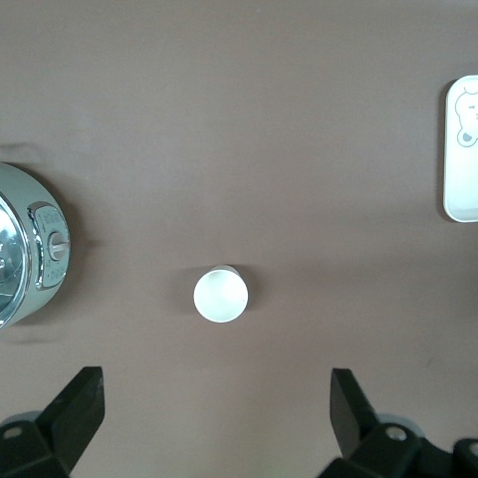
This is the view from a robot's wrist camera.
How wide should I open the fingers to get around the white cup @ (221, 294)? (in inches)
That'd be about 3.0in.

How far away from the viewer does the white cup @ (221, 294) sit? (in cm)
54.7cm from the camera.

